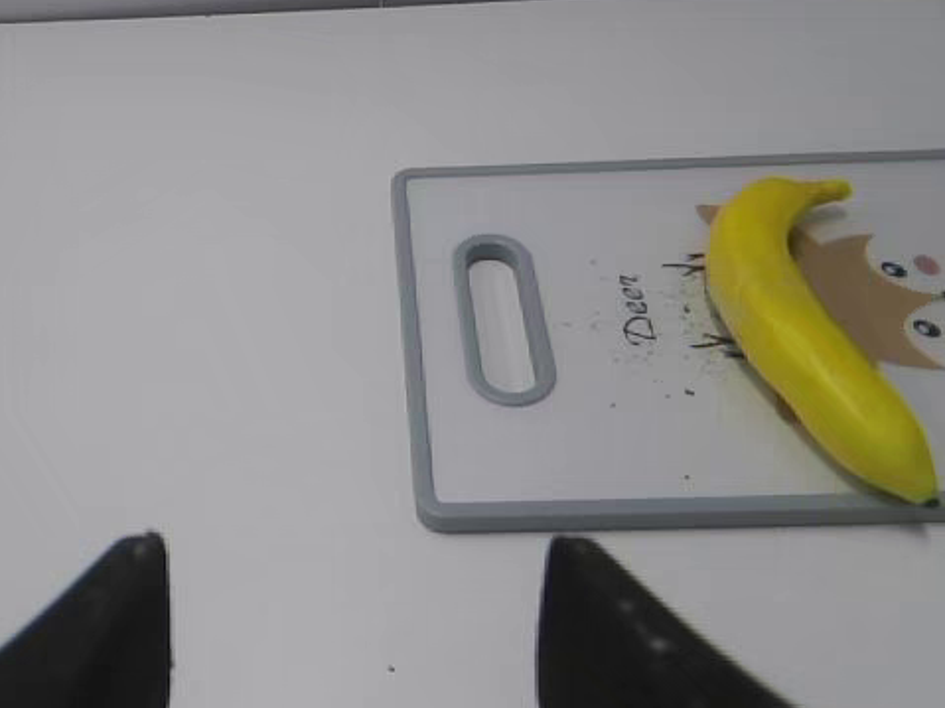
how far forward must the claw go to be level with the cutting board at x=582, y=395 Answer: About 30.0 cm, forward only.
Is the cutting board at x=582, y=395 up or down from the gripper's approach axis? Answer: In the gripper's own frame, the vertical direction toward the cutting board at x=582, y=395 is down.
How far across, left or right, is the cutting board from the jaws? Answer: 10.6 cm to the right to line up with the cutting board.
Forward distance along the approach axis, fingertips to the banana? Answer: Roughly 28.7 cm ahead of the tips.
